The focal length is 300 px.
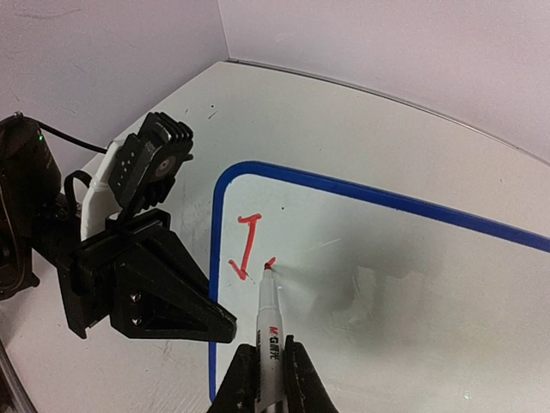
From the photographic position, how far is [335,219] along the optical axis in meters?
0.119

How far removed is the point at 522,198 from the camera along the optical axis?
0.323 meters

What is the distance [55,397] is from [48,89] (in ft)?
1.532

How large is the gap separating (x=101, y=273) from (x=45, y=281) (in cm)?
30.9

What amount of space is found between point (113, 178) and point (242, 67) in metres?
0.572

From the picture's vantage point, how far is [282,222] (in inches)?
5.03

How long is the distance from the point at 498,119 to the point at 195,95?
23.39 inches

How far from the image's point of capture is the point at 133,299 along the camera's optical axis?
6.19 inches

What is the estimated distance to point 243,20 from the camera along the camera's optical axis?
597mm

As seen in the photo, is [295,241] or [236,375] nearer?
[236,375]

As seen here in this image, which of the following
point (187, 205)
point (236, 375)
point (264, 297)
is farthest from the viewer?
point (187, 205)

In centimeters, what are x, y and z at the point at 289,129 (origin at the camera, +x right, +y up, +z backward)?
(3.3, 12.5, -46.1)

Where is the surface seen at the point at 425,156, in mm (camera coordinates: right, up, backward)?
(232, 76, -392)

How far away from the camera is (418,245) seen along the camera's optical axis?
10.9cm

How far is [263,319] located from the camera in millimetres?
93

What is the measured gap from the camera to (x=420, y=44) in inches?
16.18

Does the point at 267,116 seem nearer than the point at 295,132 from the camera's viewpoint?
No
